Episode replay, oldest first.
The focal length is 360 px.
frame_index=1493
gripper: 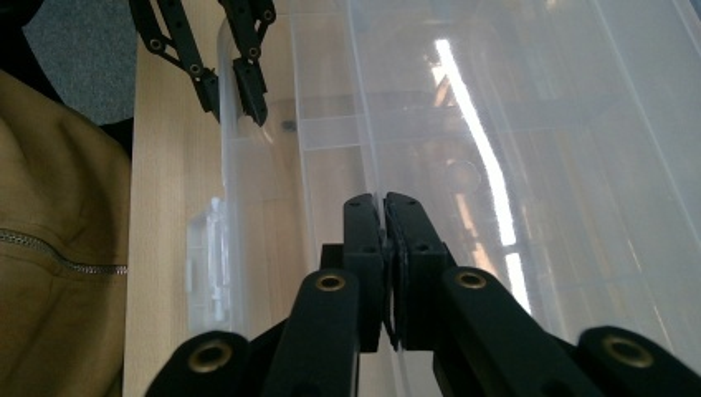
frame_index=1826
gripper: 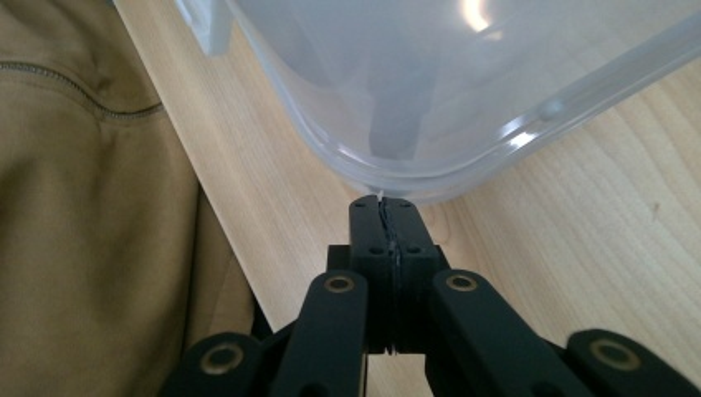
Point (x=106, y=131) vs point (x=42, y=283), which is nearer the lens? Point (x=42, y=283).
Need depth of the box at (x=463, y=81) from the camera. 8.4 in.
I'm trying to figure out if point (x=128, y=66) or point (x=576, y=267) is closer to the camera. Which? Point (x=576, y=267).
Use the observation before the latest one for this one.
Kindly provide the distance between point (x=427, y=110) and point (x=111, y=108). 41.4 in.
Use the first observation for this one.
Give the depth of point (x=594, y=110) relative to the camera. 8.9 in.
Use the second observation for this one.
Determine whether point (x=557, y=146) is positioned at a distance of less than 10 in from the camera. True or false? True.
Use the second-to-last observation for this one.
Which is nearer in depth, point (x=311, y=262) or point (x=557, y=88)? Point (x=557, y=88).
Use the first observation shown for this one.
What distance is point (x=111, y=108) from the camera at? 38.6 in.
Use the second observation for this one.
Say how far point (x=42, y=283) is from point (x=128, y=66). 6.9 in.
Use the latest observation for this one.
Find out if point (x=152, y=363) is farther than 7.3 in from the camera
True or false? True.
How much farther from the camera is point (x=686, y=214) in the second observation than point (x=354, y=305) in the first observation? 4.7 in.
